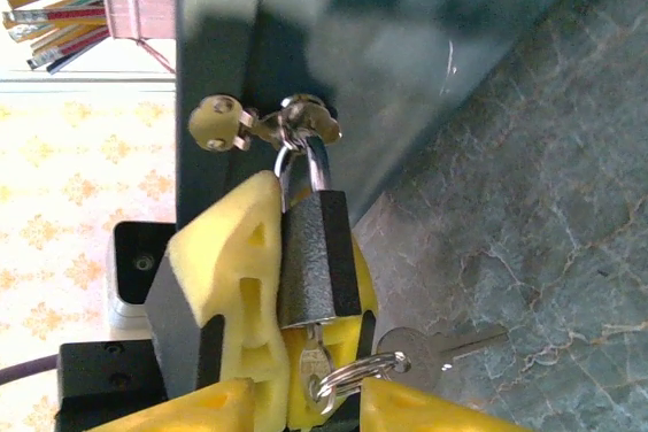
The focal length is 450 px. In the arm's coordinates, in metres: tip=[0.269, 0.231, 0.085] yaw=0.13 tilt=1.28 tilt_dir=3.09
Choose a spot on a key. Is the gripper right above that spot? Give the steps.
Key: at (311, 370)
Going straight down, the gripper lands at: (572, 346)
Gap right in the picture ≈ -0.019 m
Gap up in the picture ≈ -0.007 m
Picture right, in the arm's axes = (cos(yaw), sin(yaw)) = (cos(0.13), sin(0.13)) = (0.992, 0.130)
Picture up, in the arm's axes = (-sin(yaw), cos(yaw)) = (-0.130, 0.992)
Move = gap right × picture right + gap up × picture up = -0.019 × (0.992, 0.130) + (-0.007) × (-0.130, 0.992) = (-0.018, -0.009) m
Target = tip + move = (0.269, 0.231) + (-0.018, -0.009) = (0.251, 0.222) m
Distance to move = √((-0.018)² + (-0.009)²) = 0.02012 m
Lined up (within 0.02 m)? 0.02012 ≥ 0.02, so no
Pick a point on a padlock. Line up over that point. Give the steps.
Padlock: at (315, 260)
Going straight down, the gripper lands at: (572, 346)
Gap right in the picture ≈ -0.017 m
Gap up in the picture ≈ 0.024 m
Picture right, in the arm's axes = (cos(yaw), sin(yaw)) = (cos(0.13), sin(0.13)) = (0.992, 0.130)
Picture up, in the arm's axes = (-sin(yaw), cos(yaw)) = (-0.130, 0.992)
Move = gap right × picture right + gap up × picture up = -0.017 × (0.992, 0.130) + 0.024 × (-0.130, 0.992) = (-0.020, 0.022) m
Target = tip + move = (0.269, 0.231) + (-0.020, 0.022) = (0.249, 0.253) m
Distance to move = √((-0.020)² + 0.022²) = 0.030 m
Lined up before the move (within 0.02 m)? 0.030 ≥ 0.02, so no
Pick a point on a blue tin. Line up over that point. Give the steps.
Blue tin: at (418, 62)
Going straight down, the gripper lands at: (572, 346)
Gap right in the picture ≈ -0.032 m
Gap up in the picture ≈ 0.069 m
Picture right, in the arm's axes = (cos(yaw), sin(yaw)) = (cos(0.13), sin(0.13)) = (0.992, 0.130)
Picture up, in the arm's axes = (-sin(yaw), cos(yaw)) = (-0.130, 0.992)
Move = gap right × picture right + gap up × picture up = -0.032 × (0.992, 0.130) + 0.069 × (-0.130, 0.992) = (-0.041, 0.064) m
Target = tip + move = (0.269, 0.231) + (-0.041, 0.064) = (0.228, 0.295) m
Distance to move = √((-0.041)² + 0.064²) = 0.076 m
Lined up before the move (within 0.02 m)? 0.076 ≥ 0.02, so no
